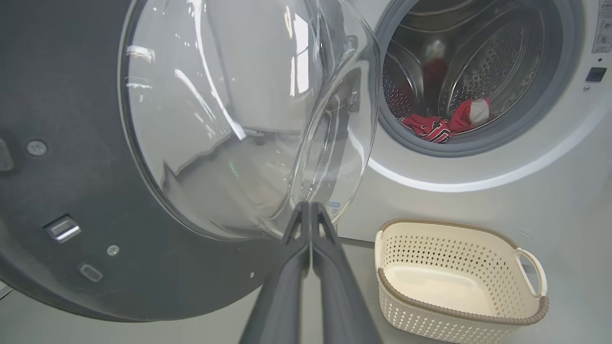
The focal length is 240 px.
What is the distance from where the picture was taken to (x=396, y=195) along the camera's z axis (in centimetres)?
51.4

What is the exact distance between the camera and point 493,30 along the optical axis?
0.55 metres

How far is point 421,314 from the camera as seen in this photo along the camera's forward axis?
0.35 metres

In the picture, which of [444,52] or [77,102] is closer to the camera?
[77,102]

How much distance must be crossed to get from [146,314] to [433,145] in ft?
1.60

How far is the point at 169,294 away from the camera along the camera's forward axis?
0.602 ft

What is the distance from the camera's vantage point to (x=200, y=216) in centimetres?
18.0

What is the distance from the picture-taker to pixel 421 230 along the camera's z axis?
51.9cm

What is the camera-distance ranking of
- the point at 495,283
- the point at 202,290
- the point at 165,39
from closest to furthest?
the point at 165,39 → the point at 202,290 → the point at 495,283

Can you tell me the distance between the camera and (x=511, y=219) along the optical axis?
46.1cm

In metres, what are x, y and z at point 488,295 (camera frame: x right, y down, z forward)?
(0.385, 0.268, 0.475)

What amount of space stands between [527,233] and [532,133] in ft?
0.73

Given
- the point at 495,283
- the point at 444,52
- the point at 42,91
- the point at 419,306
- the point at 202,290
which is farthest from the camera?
the point at 444,52

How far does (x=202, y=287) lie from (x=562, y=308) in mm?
689

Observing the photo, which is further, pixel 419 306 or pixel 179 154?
pixel 419 306

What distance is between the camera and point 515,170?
42.2 cm

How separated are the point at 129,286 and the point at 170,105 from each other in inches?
4.90

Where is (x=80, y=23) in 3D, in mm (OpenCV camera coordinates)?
(-103, -66, 101)

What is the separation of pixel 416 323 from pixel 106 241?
1.416 feet

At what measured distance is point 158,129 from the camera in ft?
0.46

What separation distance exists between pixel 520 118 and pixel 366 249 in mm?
432

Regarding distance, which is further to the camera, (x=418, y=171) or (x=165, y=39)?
(x=418, y=171)

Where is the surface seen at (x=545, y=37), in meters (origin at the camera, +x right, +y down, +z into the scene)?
(0.369, -0.201, 0.334)
